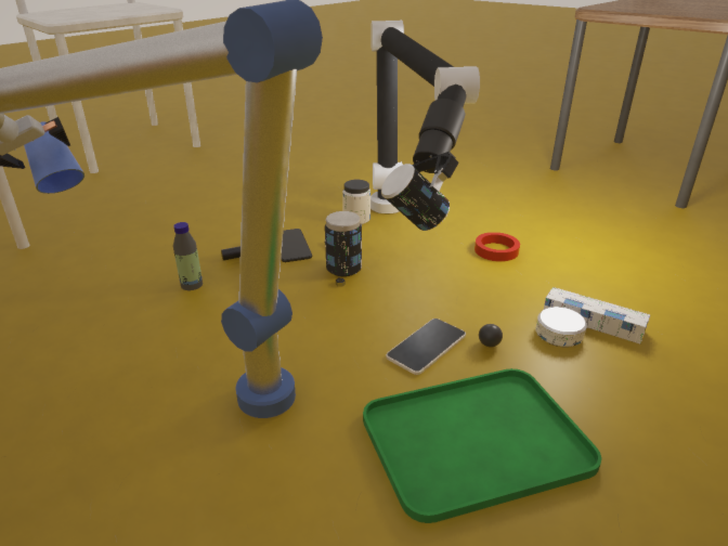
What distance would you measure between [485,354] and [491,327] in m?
0.05

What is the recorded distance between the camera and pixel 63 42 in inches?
64.07

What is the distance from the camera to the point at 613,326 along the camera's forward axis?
108.3 cm

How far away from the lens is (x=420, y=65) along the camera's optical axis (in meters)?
1.23

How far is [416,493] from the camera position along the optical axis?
2.562 ft

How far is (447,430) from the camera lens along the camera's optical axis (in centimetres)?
88.0

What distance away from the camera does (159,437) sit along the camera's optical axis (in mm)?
862

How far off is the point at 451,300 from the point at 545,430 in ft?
1.21

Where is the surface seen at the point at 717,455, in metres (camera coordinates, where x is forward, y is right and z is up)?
(0.851, 0.507, -0.263)

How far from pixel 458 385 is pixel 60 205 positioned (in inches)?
51.07

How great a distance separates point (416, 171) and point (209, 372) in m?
0.51

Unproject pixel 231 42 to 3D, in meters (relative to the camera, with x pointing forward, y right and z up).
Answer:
(0.592, -0.140, 0.243)

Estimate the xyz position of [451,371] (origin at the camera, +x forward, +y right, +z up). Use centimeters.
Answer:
(100.2, 15.1, -17.1)

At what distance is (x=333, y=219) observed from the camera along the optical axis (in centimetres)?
123.0

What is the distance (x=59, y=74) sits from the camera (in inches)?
26.41

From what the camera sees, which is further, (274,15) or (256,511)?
(256,511)

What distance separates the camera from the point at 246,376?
2.953 ft

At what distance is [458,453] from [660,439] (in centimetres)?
30.4

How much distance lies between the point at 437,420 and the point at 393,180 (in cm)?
41.3
